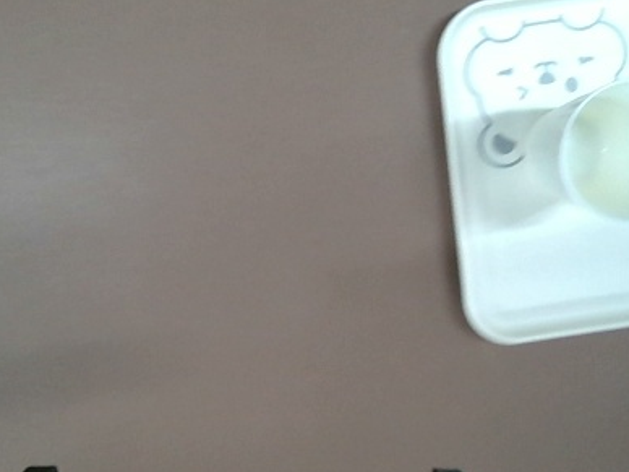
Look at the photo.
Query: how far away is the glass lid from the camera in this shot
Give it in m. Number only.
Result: not in view
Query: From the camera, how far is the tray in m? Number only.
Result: 0.430
